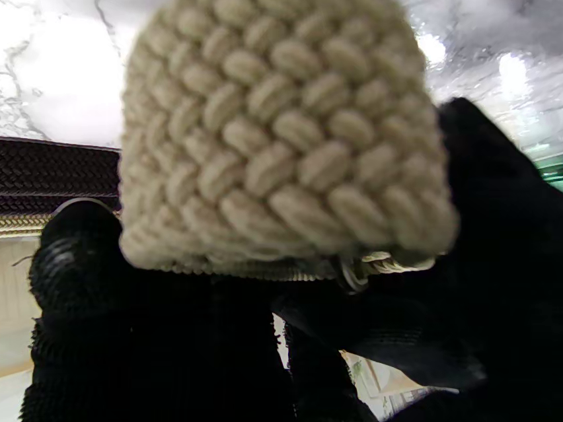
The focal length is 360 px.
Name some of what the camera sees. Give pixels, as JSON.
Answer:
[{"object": "rolled beige woven belt", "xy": [283, 130]}]

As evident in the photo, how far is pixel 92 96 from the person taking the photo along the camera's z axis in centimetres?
17.1

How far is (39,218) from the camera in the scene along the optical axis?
30.8 centimetres

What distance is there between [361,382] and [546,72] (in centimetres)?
83.3

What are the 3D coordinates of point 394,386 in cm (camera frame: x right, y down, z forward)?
(30.4, 47.5, 101.3)

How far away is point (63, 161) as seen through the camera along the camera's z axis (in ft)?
0.70

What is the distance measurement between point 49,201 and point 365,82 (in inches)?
9.97

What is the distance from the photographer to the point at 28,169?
0.650 feet

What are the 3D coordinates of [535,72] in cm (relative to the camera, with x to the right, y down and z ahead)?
(17.5, -9.6, 26.5)

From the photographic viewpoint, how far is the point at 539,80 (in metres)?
0.29

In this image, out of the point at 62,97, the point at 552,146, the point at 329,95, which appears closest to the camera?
the point at 329,95

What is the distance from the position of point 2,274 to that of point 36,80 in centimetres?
41.1

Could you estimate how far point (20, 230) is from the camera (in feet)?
1.03

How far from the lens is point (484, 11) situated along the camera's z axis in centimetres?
17.3

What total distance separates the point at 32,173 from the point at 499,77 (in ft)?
1.02

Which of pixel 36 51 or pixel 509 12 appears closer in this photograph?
pixel 36 51

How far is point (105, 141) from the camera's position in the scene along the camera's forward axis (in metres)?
0.23

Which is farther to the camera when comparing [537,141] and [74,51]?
[537,141]
